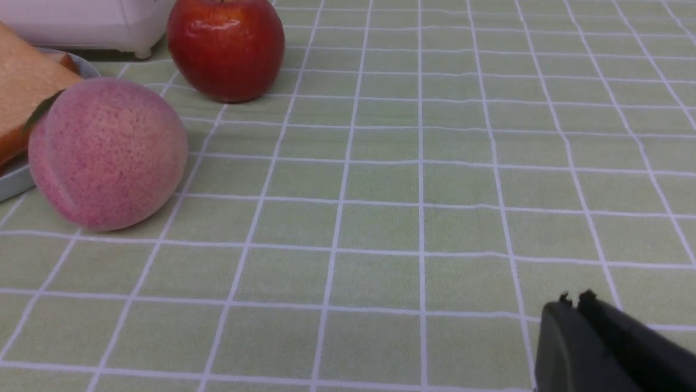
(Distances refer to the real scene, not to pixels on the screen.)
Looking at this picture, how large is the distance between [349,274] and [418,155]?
11.1 cm

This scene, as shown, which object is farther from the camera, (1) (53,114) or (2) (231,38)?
(2) (231,38)

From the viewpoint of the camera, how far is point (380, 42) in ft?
1.556

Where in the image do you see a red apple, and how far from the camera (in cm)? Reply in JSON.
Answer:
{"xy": [226, 41], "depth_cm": 35.8}

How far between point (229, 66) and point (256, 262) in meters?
0.149

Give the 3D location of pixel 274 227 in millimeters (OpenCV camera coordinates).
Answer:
(-42, 18, 306)

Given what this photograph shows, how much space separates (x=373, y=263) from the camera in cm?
28.4

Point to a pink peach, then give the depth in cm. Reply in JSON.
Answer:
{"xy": [108, 153], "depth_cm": 26.6}

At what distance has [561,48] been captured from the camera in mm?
460

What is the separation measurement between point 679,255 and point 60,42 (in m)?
0.450

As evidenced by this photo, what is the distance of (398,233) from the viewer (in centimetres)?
29.9

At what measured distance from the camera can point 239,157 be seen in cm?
35.6

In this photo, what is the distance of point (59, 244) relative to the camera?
301mm

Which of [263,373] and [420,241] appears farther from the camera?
[420,241]

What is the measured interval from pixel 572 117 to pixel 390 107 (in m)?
0.131

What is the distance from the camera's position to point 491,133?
370 millimetres

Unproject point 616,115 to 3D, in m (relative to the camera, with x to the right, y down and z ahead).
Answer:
(0.192, -0.057, 0.383)

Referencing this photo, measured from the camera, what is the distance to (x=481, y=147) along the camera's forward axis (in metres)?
0.357

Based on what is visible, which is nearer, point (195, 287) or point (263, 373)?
point (263, 373)
